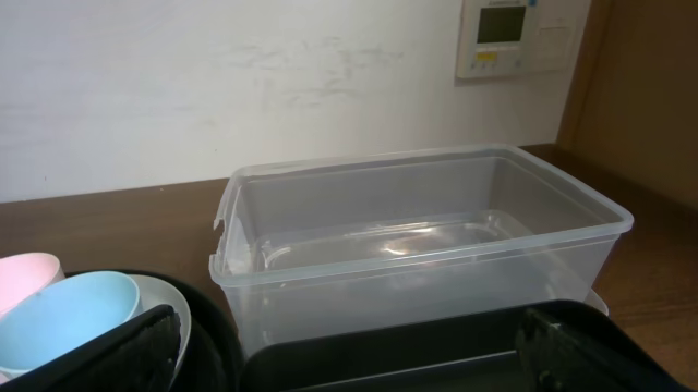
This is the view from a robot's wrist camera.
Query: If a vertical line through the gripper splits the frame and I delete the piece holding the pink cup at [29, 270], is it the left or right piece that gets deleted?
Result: left
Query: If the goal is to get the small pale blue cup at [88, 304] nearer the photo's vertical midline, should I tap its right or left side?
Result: left
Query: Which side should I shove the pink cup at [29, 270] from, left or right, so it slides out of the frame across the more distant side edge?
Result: left
